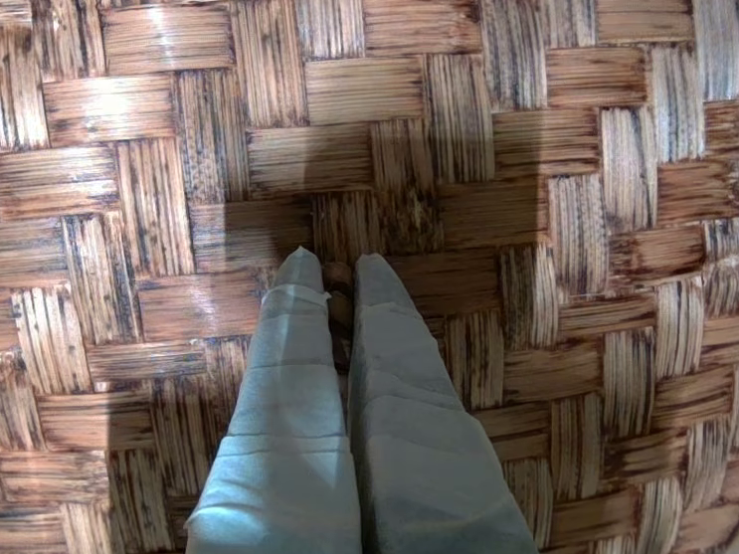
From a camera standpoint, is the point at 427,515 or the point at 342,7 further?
the point at 342,7

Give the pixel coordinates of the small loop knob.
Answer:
(340, 286)

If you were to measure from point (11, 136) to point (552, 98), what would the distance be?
0.363 feet

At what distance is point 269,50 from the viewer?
0.127 meters

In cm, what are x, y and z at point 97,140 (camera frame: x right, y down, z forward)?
(-5.4, -2.7, 12.3)

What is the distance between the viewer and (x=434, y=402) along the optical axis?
0.101 meters

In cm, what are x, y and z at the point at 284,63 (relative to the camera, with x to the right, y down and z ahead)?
(-1.7, -4.2, 12.8)

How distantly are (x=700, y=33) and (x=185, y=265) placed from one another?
0.119 meters

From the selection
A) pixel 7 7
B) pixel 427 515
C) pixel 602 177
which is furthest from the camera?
pixel 602 177

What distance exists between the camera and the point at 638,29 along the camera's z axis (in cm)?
14.4

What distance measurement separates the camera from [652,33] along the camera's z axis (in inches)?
5.72

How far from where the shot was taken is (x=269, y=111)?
129mm

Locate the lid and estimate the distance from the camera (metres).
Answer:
(39, 234), 0.125 metres

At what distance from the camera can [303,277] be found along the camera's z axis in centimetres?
12.2

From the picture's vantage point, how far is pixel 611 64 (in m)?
0.144

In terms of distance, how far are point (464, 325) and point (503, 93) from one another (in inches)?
1.94

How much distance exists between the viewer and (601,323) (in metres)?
0.154

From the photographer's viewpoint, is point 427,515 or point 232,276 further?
point 232,276

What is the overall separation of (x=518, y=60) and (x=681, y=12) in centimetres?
3.7
